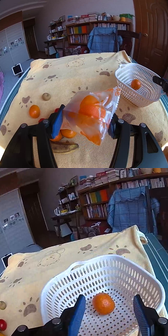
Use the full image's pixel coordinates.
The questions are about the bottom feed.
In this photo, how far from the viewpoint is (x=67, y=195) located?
2.621 m

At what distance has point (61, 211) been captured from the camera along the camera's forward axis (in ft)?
8.019

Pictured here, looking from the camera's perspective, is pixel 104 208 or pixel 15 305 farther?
pixel 104 208

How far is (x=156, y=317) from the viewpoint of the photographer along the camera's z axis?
2.66 inches

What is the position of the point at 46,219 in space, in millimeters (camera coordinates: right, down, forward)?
(-1685, -1447, 5177)

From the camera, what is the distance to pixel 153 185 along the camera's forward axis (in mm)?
1012

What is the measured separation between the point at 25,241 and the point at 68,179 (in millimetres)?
2187

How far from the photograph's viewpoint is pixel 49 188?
144.63 inches

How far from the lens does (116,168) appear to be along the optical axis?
1.228 meters

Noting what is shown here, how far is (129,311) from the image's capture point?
0.184 meters

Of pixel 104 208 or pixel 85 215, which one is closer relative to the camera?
pixel 104 208

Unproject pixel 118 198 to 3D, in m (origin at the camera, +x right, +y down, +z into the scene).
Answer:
(0.351, -0.608, 1.233)

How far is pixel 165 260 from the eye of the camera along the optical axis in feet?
0.933

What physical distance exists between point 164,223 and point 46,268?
1041 millimetres

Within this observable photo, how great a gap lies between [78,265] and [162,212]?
1.042 meters

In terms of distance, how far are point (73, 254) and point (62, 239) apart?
3.088 meters

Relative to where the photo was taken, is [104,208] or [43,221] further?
[43,221]
